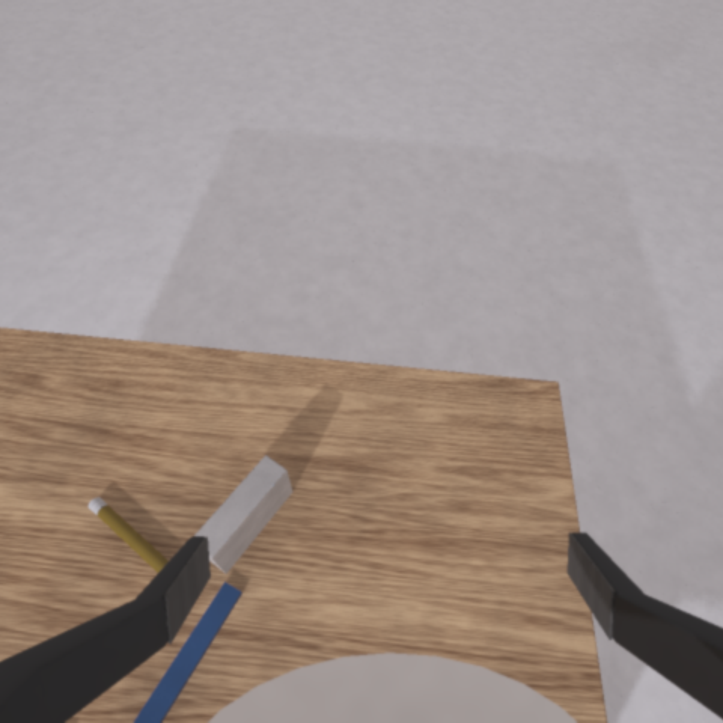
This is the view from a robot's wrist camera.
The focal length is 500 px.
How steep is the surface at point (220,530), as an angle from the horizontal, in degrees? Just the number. 1
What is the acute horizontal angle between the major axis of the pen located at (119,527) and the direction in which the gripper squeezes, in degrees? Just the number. 36
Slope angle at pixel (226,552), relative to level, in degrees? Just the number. 89
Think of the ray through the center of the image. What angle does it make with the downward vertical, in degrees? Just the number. 35
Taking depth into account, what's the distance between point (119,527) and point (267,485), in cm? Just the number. 12
